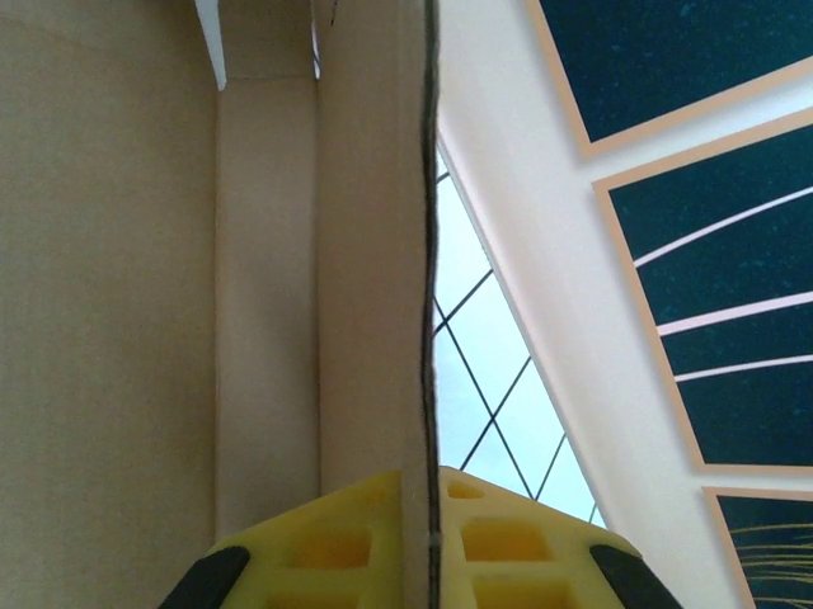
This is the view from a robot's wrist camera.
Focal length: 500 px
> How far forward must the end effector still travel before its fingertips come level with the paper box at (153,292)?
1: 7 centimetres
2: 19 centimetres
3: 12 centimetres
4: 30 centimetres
3
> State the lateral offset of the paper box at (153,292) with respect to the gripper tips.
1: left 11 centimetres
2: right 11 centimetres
1
